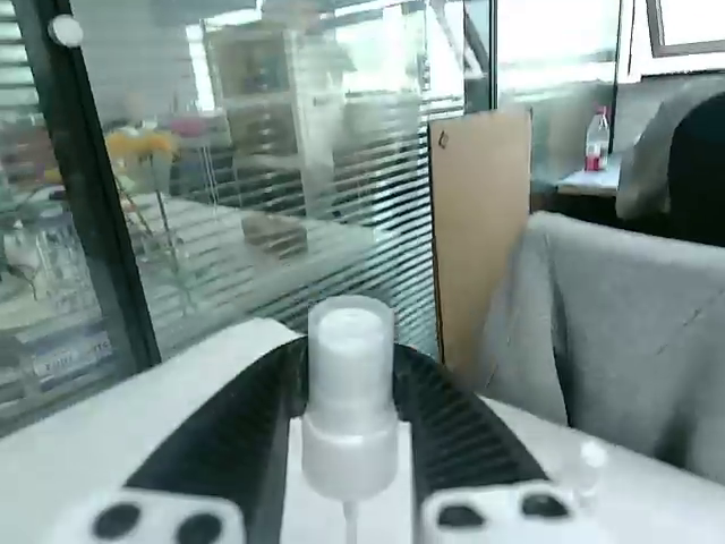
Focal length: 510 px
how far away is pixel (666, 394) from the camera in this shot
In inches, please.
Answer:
It's 18.0in away.
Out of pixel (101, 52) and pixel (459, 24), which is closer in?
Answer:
Looks like pixel (101, 52).
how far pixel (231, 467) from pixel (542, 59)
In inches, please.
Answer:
54.1in or so.
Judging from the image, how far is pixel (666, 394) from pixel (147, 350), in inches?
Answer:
Around 24.4in.
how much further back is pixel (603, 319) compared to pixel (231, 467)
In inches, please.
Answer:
Pixel (603, 319) sits 15.7in further back.
